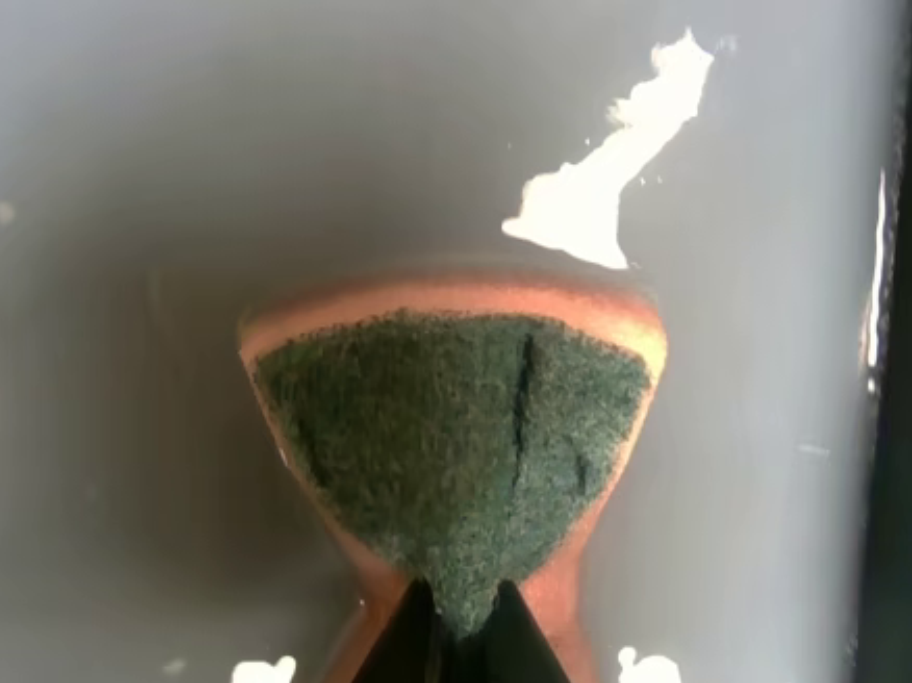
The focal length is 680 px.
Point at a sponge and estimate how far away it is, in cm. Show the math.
Pixel: (454, 386)
Opposite edges: (346, 287), (592, 503)
Apparent size = √((592 − 346)² + (503 − 287)²) = 327 px
Actual size ≈ 4.5 cm
Distance from the camera = focal length × actual size / apparent size = 680 × 4.5 / 327 = 9.4 cm
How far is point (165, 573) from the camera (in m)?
0.10
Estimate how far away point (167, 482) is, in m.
0.10
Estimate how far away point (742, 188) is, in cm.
9.8
